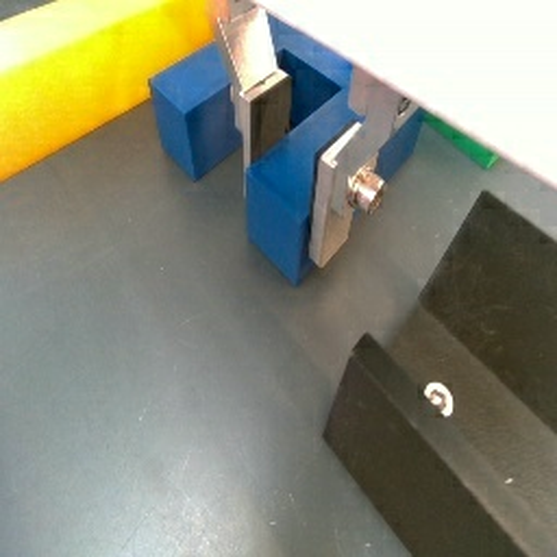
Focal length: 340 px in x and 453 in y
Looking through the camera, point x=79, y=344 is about 0.133 meters away.
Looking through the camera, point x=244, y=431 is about 0.120 meters away.
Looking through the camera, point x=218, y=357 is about 0.132 meters away.
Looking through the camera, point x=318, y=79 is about 0.193 meters away.
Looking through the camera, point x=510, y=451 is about 0.112 meters away.
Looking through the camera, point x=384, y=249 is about 0.159 meters away.
